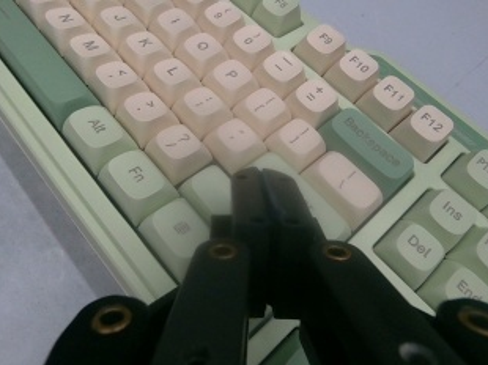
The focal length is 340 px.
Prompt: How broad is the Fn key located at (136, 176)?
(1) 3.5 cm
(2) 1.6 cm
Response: (2) 1.6 cm

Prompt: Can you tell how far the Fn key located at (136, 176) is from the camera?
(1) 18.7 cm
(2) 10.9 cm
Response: (2) 10.9 cm

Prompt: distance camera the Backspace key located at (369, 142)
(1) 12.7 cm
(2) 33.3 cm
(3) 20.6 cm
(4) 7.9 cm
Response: (1) 12.7 cm

